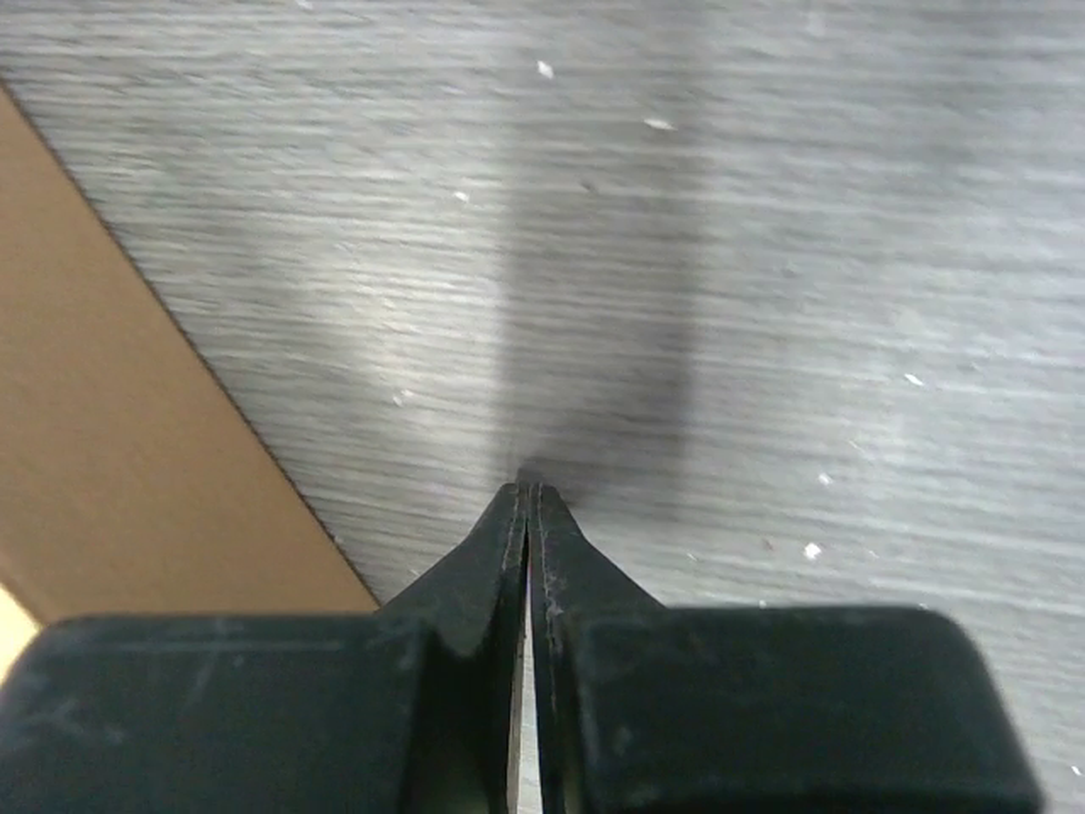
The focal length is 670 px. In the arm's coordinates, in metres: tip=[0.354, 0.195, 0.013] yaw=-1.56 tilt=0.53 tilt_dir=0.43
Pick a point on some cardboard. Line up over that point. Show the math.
Cardboard: at (144, 501)
Where the gripper would land: (525, 492)
Offset right in the picture ≈ -0.066 m
Offset up in the picture ≈ 0.010 m
Picture right, in the arm's axes = (cos(yaw), sin(yaw)) = (cos(-1.56), sin(-1.56)) = (0.011, -1.000)
Picture up, in the arm's axes = (-sin(yaw), cos(yaw)) = (1.000, 0.011)
Move = offset right · picture right + offset up · picture up = -0.066 · (0.011, -1.000) + 0.010 · (1.000, 0.011) = (0.009, 0.066) m
Target = tip + move = (0.354, 0.195) + (0.009, 0.066) = (0.363, 0.261) m
Distance to move = √(0.009² + 0.066²) = 0.067 m
Already lined up (within 0.02 m)? 0.067 ≥ 0.02, so no
